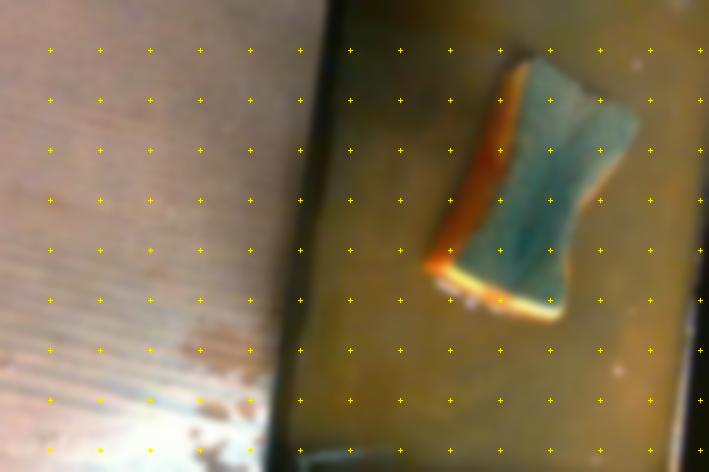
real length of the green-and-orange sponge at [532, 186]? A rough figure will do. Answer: 92 millimeters.
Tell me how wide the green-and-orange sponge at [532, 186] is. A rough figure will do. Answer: 47 millimeters.
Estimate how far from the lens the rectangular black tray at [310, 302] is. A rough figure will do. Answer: 238 millimeters.
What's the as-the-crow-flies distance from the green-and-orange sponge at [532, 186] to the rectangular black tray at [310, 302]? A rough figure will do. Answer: 97 millimeters.
